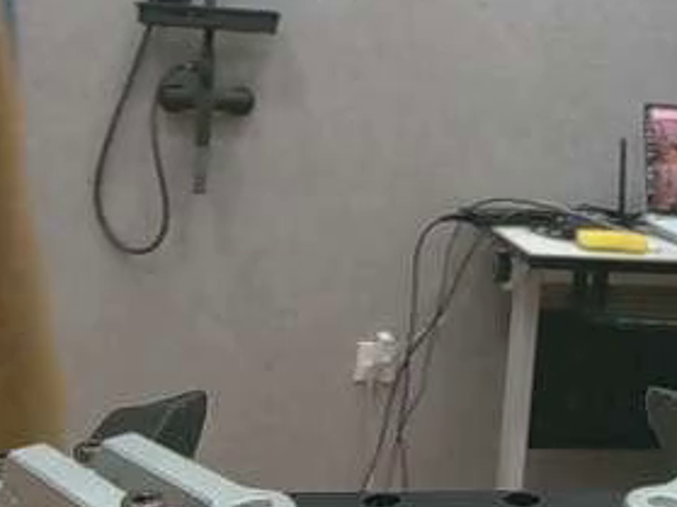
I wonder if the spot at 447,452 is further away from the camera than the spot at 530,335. Yes.
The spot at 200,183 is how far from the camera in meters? About 1.79 metres from the camera.
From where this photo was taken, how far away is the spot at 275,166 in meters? The camera is 1.86 metres from the spot at 275,166.
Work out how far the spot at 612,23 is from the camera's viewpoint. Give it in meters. I'd say 1.86 metres.
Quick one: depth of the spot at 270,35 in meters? 1.80 metres.
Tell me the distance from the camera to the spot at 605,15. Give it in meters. The spot at 605,15 sits about 1.86 metres away.
